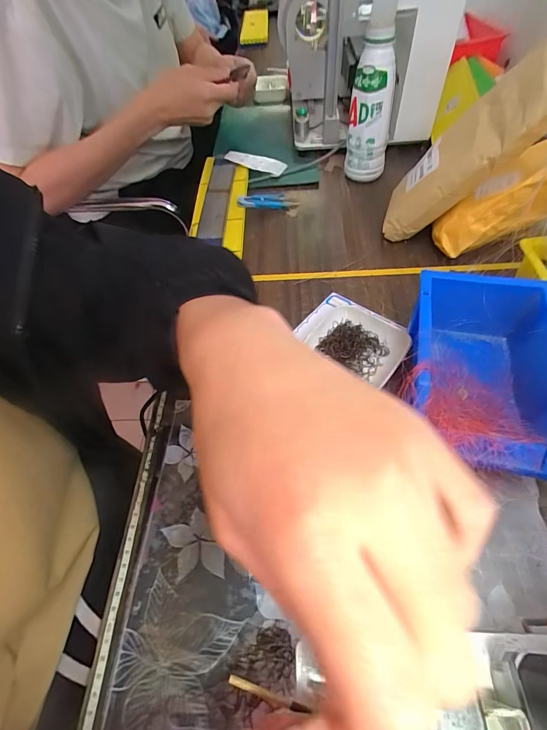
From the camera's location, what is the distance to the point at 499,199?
0.415 meters

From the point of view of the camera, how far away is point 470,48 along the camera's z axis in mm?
707

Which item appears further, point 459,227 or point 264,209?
point 264,209

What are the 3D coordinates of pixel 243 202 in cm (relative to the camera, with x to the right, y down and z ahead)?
(-4.7, -25.7, 56.8)

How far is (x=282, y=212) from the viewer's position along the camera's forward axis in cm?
58.8

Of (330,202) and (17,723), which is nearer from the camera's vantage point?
(17,723)

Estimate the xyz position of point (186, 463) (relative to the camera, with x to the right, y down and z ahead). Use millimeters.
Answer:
(-84, 95, 347)

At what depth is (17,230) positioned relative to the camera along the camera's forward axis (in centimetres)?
22.7

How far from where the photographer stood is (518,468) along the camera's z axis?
293 mm

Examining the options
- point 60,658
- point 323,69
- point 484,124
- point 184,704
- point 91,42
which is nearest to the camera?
point 184,704

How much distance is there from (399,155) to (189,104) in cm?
38.5

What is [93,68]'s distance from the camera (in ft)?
1.961

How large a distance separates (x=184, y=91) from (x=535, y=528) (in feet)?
2.335

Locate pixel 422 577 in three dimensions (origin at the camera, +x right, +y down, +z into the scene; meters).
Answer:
(0.038, 0.054, 0.091)

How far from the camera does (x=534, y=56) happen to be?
1.232 ft

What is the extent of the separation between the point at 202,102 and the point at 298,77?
29.9 centimetres

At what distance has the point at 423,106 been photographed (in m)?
0.755

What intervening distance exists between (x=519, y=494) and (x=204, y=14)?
193.5cm

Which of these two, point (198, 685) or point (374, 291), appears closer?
point (198, 685)

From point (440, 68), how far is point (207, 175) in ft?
1.571

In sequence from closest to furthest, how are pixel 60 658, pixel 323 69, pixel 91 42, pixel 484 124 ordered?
pixel 60 658, pixel 484 124, pixel 91 42, pixel 323 69

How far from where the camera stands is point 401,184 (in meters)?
0.535

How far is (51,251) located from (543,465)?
1.324 feet
